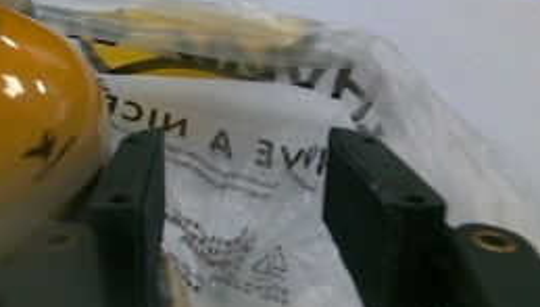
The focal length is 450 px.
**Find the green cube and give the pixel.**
not in the image

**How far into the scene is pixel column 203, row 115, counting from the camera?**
21.4 centimeters

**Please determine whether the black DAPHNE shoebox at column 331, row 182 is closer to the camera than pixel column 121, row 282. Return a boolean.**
black DAPHNE shoebox not visible

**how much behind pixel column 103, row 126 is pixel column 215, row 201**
12.8 centimeters

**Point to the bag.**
column 255, row 168

